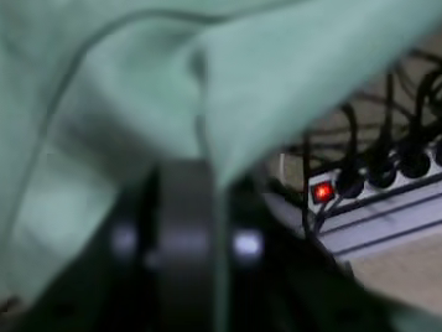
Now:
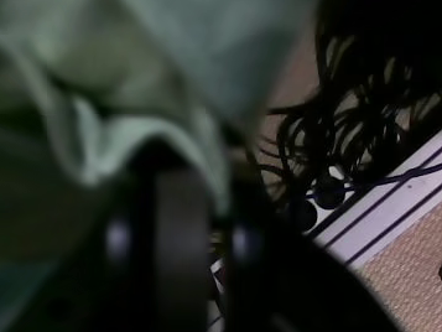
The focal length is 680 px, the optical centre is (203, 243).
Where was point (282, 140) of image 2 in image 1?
[424, 89]
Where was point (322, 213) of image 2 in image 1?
[434, 168]
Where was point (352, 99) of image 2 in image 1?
out of view
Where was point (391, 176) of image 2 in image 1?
out of view
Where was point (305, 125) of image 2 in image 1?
out of view
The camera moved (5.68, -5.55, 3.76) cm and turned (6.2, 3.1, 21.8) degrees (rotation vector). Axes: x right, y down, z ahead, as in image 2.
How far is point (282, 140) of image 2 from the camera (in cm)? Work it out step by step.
In image 1: (424, 89)
Lens distortion: small
Corrected for the turn = (424, 89) rotated by (-6.2, -3.1, -21.8) degrees = (324, 104)
Parallax in x = 324 - 282 = 42 px
Pixels from centre = 324 - 203 = 121 px
Depth = (focal length * move right - pixels from centre * move ahead) / parallax = (680 * 5.68 - 121 * 3.76) / 42 = (3862.4 - 454.96) / 42 = 3407.44 / 42 = 81.1 cm
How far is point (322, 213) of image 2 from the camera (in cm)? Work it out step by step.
In image 1: (434, 168)
Lens distortion: small
Corrected for the turn = (434, 168) rotated by (-6.2, -3.1, -21.8) degrees = (363, 169)
Parallax in y = 169 - 213 = -44 px
Pixels from centre = 169 - 243 = -74 px
Depth = (focal length * move down - pixels from centre * move ahead) / parallax = (680 * (-5.55) - (-74) * 3.76) / (-44) = (-3774 - (-278.24)) / (-44) = -3495.76 / (-44) = 79.4 cm
